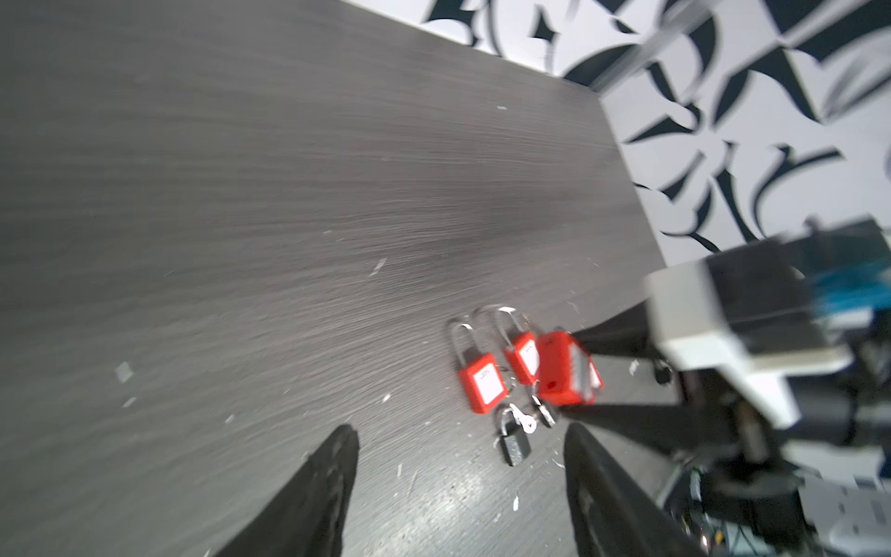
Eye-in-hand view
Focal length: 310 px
In the camera view, which side of the black padlock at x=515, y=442, left or right, faces toward the gripper? Return JSON.

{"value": "left"}

Suppose someone nudged the black padlock farther from the gripper. In the camera's view, would it shift left or right? Return JSON.

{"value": "right"}

